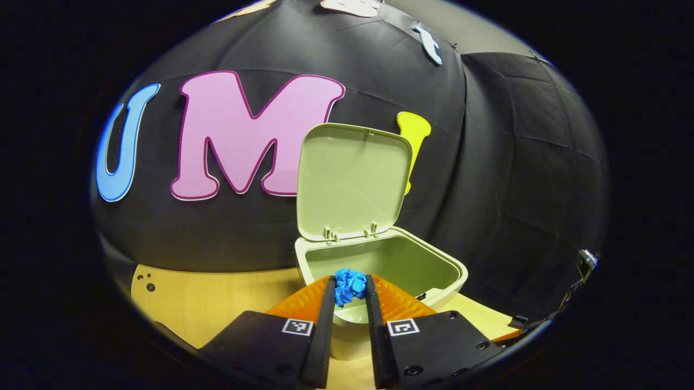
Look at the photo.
The bin seen at (379, 270) vs the surface at (346, 183): is the first one nearer the camera? True or false? Answer: false
How far back from the lens is the paper seen at (349, 285) (cm)? A rough figure will do. Write numbers in words. Answer: twelve centimetres
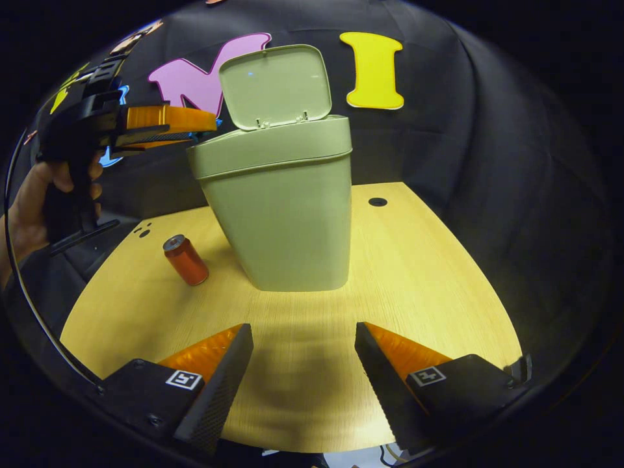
The can seen at (185, 259) vs the bin seen at (281, 214): is the first one nearer the camera? True or false? Answer: false
How far back from the lens is the table seen at (300, 364) (cm)? A rough figure will do. Write numbers in words. Answer: twenty-four centimetres
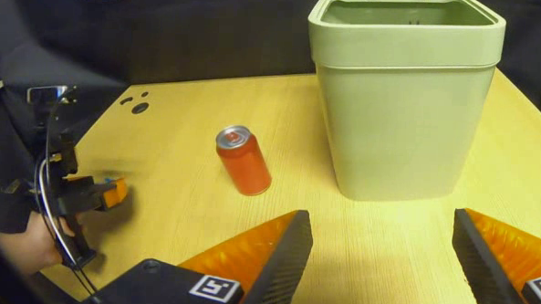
The surface at (460, 184) vs the green bin seen at (404, 108): is the first one nearer the camera? True or false? Answer: false
How far back from the lens is the pop can seen at (243, 161) (cm)? A rough figure will do. Write numbers in words. Answer: forty-two centimetres
